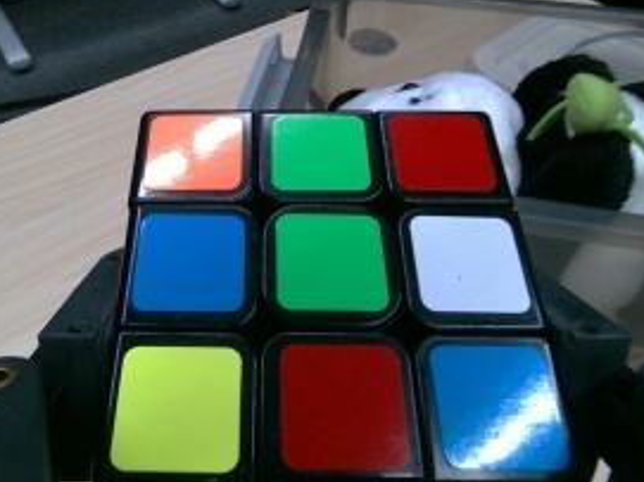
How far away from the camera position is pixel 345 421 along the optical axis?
0.067 metres

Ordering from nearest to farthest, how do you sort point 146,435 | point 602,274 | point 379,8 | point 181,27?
point 146,435 → point 602,274 → point 379,8 → point 181,27

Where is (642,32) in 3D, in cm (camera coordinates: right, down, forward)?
(16.6, -10.9, 29.2)

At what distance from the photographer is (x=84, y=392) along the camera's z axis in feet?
0.224

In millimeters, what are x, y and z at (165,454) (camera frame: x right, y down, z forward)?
(-20, 27, 63)

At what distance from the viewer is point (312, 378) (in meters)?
0.069

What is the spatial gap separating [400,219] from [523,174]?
17.9 cm

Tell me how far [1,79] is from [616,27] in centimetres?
165.8

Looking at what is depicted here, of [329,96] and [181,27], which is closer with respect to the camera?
[329,96]

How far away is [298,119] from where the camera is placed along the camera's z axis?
0.303 ft

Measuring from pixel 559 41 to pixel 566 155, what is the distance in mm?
109

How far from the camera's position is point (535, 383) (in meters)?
0.073

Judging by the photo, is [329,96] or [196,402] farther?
[329,96]

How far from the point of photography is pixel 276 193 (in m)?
0.084

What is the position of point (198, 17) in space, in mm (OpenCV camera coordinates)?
(-430, -774, 1764)

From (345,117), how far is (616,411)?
6.0 cm

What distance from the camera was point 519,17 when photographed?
0.294 metres

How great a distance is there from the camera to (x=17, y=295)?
0.289 m

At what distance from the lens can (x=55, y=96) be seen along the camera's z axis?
1.427m

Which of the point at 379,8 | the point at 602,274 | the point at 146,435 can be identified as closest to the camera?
the point at 146,435

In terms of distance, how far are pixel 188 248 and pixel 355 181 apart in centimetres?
2.9

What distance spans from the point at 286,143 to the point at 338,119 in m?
0.011

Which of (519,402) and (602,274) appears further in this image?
(602,274)
